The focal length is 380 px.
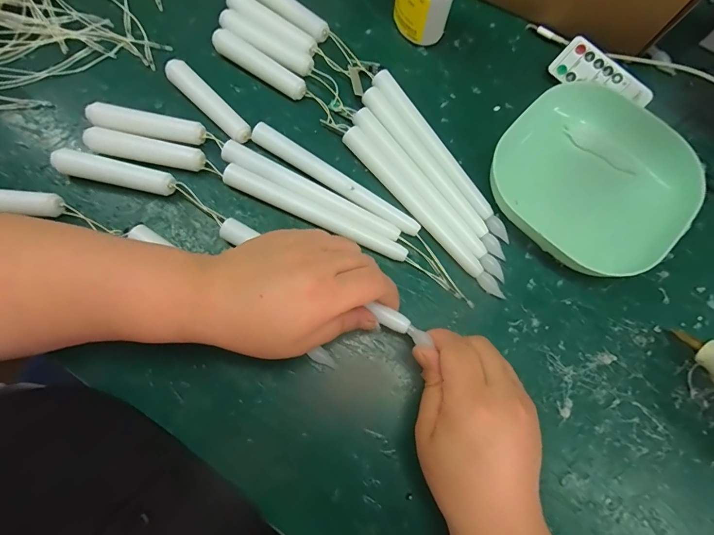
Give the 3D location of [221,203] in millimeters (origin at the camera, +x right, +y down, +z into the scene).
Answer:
(-108, -51, 304)

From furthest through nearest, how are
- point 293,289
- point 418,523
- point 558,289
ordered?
point 558,289
point 418,523
point 293,289

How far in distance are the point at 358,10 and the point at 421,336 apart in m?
0.310

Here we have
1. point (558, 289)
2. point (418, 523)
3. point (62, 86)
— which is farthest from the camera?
point (62, 86)

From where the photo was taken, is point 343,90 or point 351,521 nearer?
point 351,521

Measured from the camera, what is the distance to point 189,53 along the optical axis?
34.5 cm

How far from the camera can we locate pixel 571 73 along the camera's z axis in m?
0.340

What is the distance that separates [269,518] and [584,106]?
0.390 metres

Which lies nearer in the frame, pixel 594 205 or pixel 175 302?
pixel 175 302

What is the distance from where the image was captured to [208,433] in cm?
26.0

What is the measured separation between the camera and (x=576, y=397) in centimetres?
27.5

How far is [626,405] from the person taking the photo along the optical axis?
276 mm

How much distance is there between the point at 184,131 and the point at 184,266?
13.3 centimetres

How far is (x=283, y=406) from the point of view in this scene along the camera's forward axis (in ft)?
0.878

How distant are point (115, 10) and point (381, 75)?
257 mm

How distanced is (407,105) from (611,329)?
0.238m

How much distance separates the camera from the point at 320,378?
27.3 centimetres

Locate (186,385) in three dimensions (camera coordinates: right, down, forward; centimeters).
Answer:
(-11.9, 8.2, 26.8)

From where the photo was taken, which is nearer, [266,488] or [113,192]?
[266,488]

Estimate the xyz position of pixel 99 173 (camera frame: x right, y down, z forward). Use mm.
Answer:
(-202, -74, 301)

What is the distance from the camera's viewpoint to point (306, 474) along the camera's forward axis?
0.844 ft

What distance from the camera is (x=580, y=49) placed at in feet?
1.106

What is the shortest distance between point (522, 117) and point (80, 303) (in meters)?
0.335
